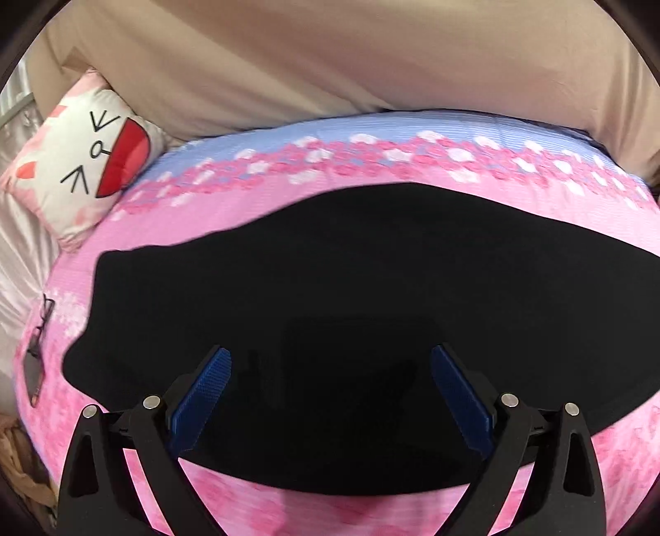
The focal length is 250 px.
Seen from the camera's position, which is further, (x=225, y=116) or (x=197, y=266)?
(x=225, y=116)

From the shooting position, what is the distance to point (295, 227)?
0.670 ft

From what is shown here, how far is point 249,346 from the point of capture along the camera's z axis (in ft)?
0.50

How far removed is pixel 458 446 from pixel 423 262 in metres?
0.12

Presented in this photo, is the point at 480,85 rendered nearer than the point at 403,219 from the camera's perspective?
No

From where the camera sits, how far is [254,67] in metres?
0.29

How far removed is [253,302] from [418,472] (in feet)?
0.49

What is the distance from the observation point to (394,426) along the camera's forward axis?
0.11 m

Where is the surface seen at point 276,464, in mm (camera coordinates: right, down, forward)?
(-29, 100, 105)

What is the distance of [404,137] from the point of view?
318mm

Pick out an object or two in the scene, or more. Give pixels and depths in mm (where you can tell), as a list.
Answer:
- phone (33,371)
- beige draped cloth (330,62): 272 mm
- pants (351,288): 168 mm
- cat-face cushion (87,161)

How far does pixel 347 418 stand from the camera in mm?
119

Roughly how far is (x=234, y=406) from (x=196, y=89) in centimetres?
49.5

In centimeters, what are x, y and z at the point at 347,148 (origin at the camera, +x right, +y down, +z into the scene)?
(2.2, -17.4, 31.8)

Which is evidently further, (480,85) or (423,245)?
(480,85)

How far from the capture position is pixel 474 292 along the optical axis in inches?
5.96

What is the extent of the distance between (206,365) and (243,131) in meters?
0.49

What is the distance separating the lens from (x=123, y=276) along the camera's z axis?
19.8 cm
